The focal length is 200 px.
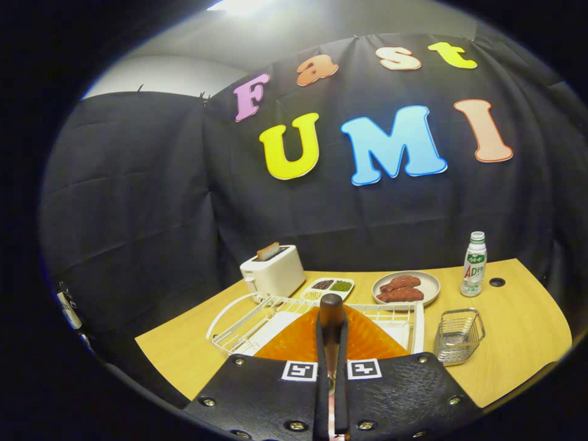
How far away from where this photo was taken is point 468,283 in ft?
1.098

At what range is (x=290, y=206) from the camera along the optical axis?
897 mm

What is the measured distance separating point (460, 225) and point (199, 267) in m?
1.265

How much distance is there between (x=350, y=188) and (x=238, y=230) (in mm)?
668

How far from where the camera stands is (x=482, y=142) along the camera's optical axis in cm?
41.5

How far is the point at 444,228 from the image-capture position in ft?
1.847

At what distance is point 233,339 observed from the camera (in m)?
0.416

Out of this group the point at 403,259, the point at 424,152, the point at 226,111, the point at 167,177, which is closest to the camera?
the point at 424,152

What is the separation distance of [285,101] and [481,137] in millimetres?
892

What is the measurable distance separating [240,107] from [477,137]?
1214 mm

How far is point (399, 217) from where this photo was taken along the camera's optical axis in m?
0.655

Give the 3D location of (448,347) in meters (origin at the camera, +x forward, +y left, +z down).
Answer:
(0.173, -0.219, 0.223)

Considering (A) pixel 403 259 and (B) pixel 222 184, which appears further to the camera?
(B) pixel 222 184

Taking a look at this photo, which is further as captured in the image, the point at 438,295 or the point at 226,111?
the point at 226,111

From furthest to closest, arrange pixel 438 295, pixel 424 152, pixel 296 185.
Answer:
1. pixel 296 185
2. pixel 424 152
3. pixel 438 295

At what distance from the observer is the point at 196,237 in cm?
105.4

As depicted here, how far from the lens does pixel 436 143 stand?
0.527m

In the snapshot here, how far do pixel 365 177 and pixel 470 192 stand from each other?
15.88 inches

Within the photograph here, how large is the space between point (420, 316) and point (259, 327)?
41.0cm

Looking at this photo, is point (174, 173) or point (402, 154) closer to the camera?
point (402, 154)

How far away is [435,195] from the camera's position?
56.6 cm

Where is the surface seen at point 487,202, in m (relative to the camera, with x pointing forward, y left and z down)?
(0.450, -0.655, -0.085)

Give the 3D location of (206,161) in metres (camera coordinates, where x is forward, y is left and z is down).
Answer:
(1.157, 0.579, -0.430)
